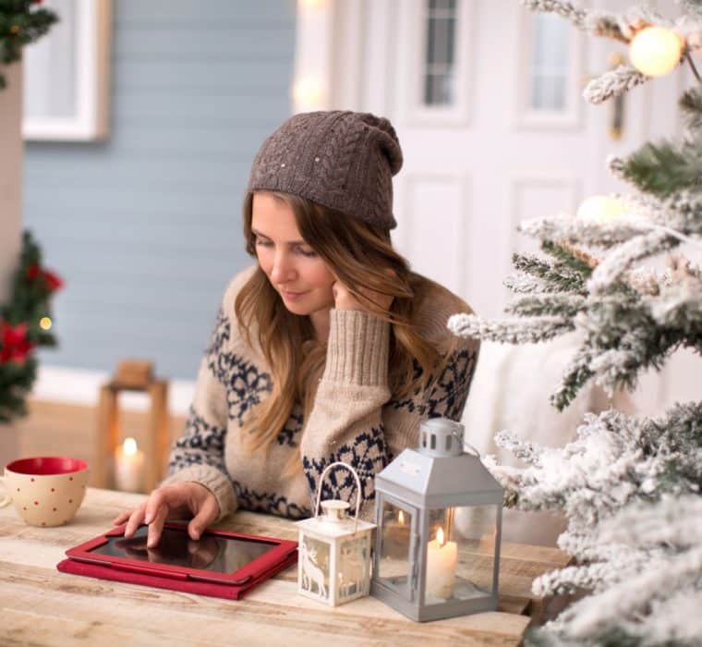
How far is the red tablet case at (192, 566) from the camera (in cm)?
236.7
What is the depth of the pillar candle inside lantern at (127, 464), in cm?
448.1
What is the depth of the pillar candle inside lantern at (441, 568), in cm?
227.8
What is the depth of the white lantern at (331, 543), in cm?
232.3
